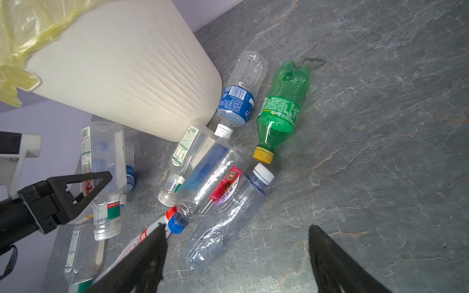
<question>To drag a selection box from the center of the yellow cap near (262, 155) to the center of the blue-labelled bottle near (250, 71) in top-origin pixel coordinates, would the y displacement be negative or positive?</question>
<answer>negative</answer>
<question>If y counts upward from the bottom of the image, does min(y of the green plastic bottle near (277, 117), y of the blue-labelled bottle near (250, 71)) equal the y of the green plastic bottle near (277, 117)?</question>
<answer>yes</answer>
